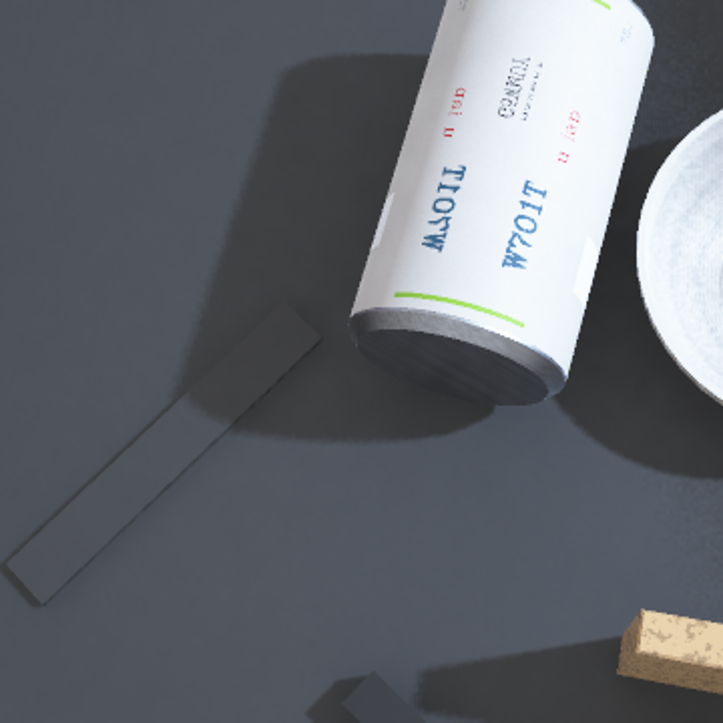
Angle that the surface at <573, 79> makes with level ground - 25°
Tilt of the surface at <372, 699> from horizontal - 0°
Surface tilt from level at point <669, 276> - 39°
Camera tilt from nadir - 19°
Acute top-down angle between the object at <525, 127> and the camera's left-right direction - 74°
